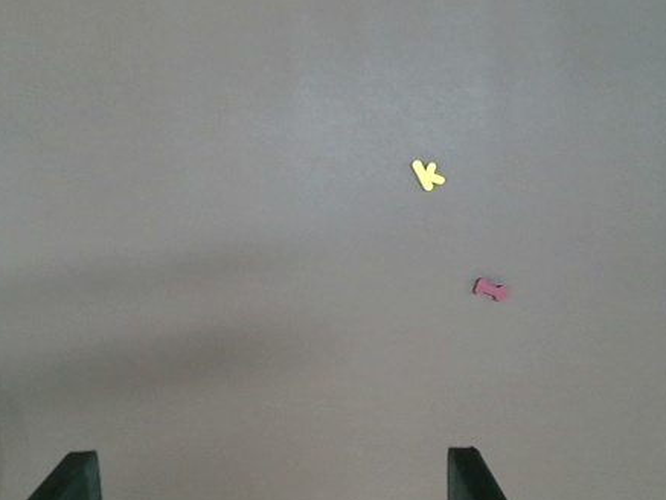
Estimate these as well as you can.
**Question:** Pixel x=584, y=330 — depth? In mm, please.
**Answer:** Around 645 millimeters.

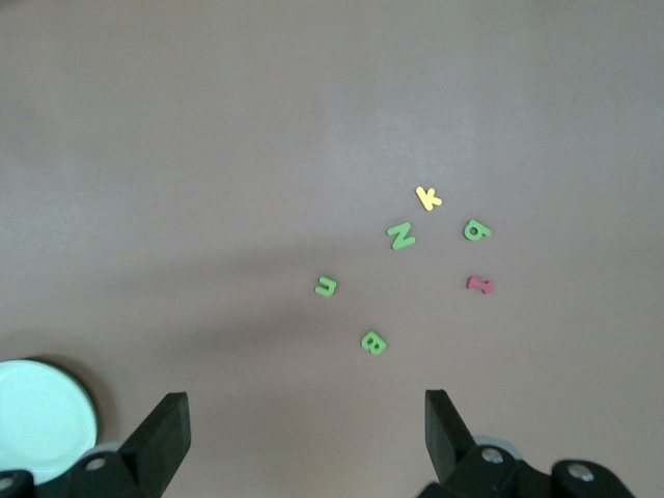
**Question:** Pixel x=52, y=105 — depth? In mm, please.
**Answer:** Around 535 millimeters.

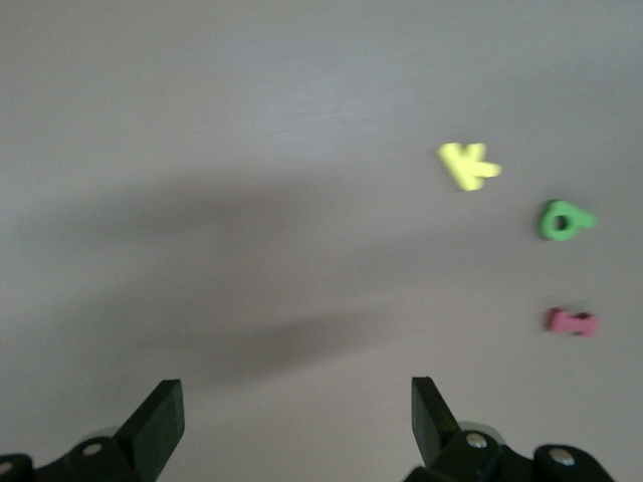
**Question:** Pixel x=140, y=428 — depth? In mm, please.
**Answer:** Around 114 millimeters.

